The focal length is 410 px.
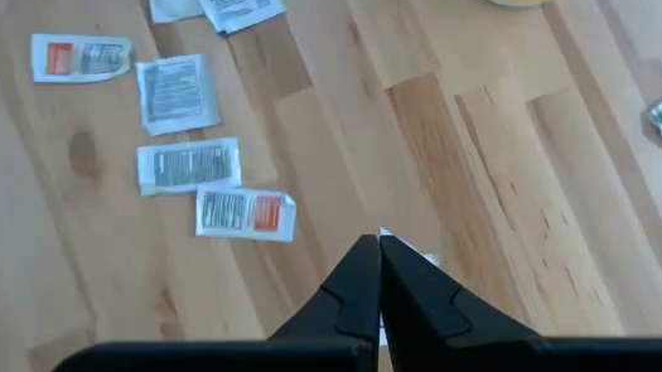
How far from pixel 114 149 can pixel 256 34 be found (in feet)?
0.394

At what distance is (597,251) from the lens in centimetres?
28.0

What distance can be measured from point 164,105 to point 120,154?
1.66 inches

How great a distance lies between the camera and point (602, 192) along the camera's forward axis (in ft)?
0.932

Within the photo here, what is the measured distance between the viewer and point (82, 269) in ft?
0.843

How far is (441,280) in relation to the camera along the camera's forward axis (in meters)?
0.077

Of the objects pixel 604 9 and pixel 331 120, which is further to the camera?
pixel 604 9

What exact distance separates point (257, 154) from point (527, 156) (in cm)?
18.7

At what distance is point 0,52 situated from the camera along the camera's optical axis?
0.875 feet

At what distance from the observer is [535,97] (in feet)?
0.943

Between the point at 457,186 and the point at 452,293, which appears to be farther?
the point at 457,186

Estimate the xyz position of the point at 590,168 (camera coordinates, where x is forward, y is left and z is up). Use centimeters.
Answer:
(28.5, -18.7, 1.3)

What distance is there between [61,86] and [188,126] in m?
0.086

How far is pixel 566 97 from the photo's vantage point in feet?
0.948

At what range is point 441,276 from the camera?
79mm

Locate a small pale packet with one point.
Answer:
[382,336]

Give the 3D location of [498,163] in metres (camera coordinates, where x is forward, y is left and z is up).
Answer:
(0.281, -0.117, 0.016)
